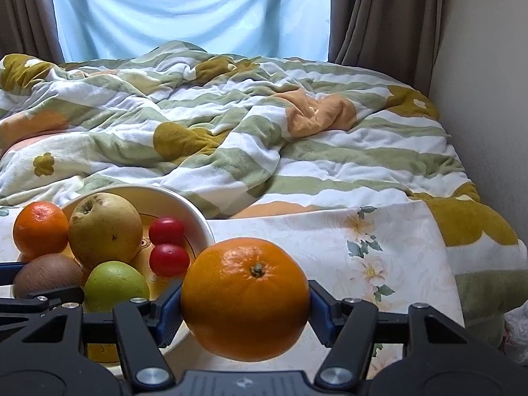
Is the orange seen at (x=244, y=293) less wide than 3 cm?
Nope.

Does the bowl seen at (x=154, y=202) need to move down or up in the image so that it reaches the small green apple seen at (x=114, y=282)?
Down.

Determine if the orange seen at (x=244, y=293) sits right or left of the bowl seen at (x=154, y=202) in the picture.
Right.

For the small green apple seen at (x=114, y=282) to end up at the orange seen at (x=244, y=293), does it shift right or left?
Right.

Direction in the image for moving the bowl seen at (x=154, y=202) to the orange seen at (x=244, y=293)? Answer up or down.
Down.

The bowl seen at (x=154, y=202) is the target. Does the orange seen at (x=244, y=293) need to go farther from the camera or closer to it to reach it? Answer with one word.
Farther.

